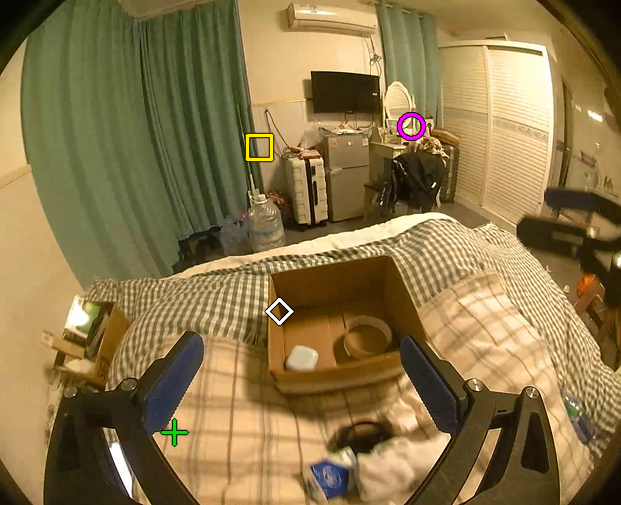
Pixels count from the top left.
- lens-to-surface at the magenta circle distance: 2.1 m.
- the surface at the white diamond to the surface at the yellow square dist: 2.0 m.
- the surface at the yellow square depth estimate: 2.0 m.
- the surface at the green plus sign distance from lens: 0.2 m.
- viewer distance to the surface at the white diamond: 0.4 m.
